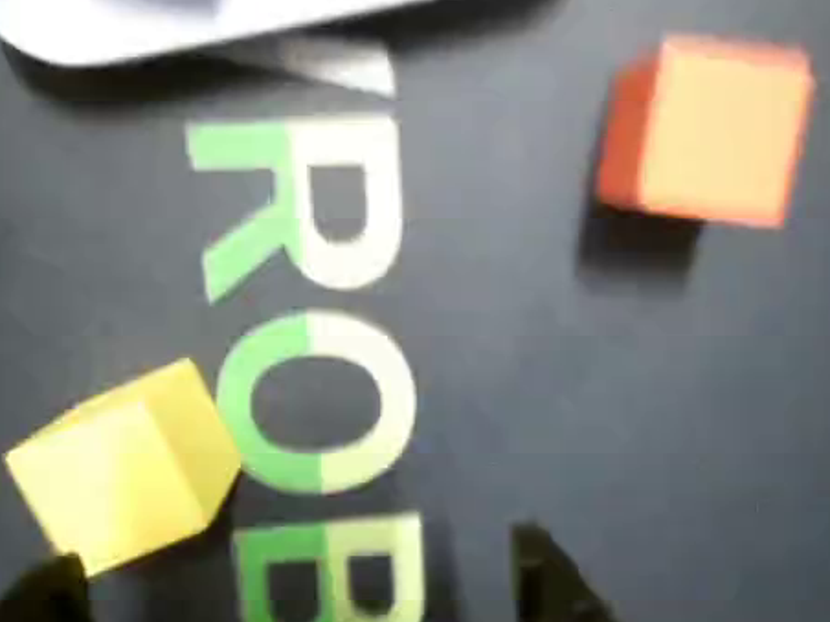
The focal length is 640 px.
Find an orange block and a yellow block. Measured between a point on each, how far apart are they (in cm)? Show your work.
Orange block: at (702, 144), depth ≈ 9.9 cm
Yellow block: at (131, 474), depth ≈ 10.4 cm
Gap in the image plane ≈ 10.5 cm
Depth gap = 10.4 − 9.9 = 0.5 cm
Straight-line distance = √(gap in the image plane² + depth gap²) = √(10.5² + 0.5²) = 10.5 cm
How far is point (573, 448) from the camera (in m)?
0.134
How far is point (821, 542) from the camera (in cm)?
14.3
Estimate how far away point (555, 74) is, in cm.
11.8
